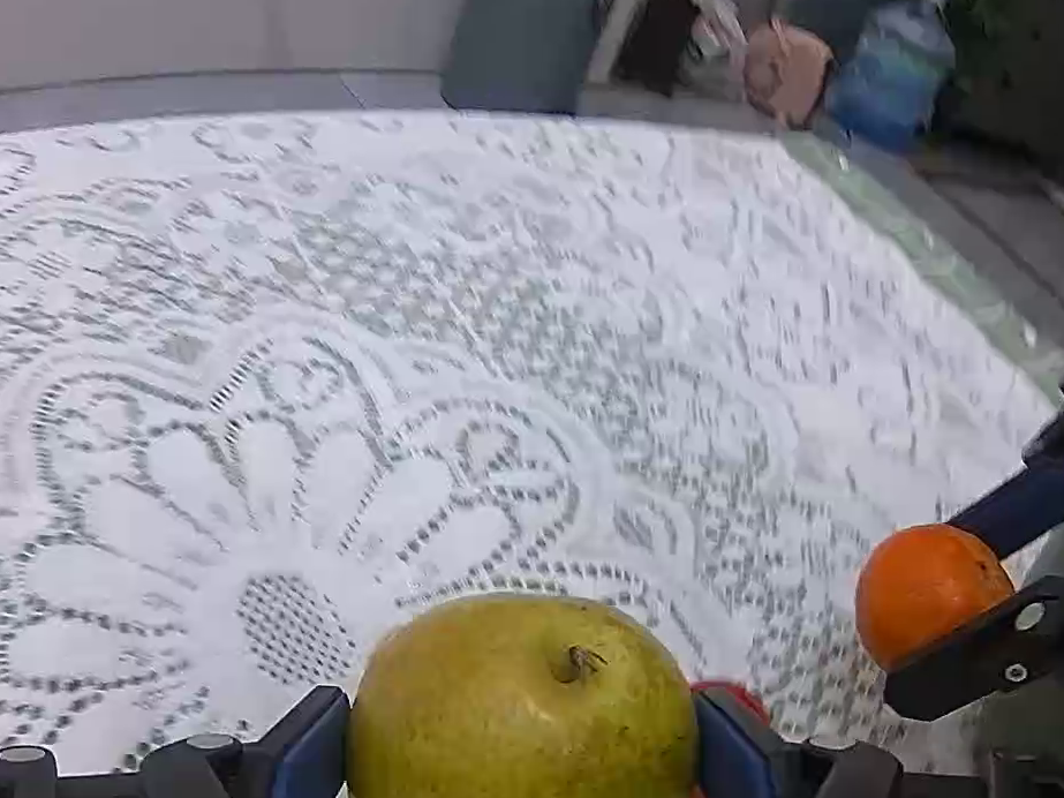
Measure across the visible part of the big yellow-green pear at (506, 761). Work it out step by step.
True span ≈ 5.3 cm
Edges: (348, 761), (695, 761)
Span in pixels = 695 - 348 = 347 px
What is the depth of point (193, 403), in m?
0.250
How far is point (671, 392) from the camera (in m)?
0.326
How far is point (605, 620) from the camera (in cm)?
13.4
